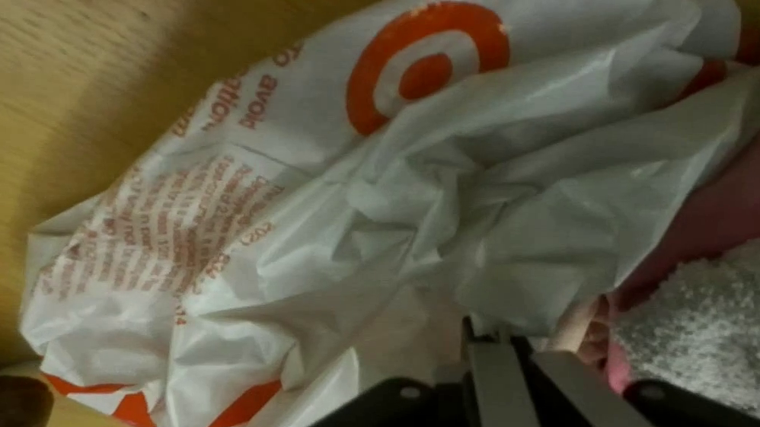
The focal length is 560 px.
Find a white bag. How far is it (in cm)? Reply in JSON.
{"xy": [352, 208], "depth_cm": 16.7}
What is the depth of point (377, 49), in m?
0.148
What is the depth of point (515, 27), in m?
0.146
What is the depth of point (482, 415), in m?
0.100
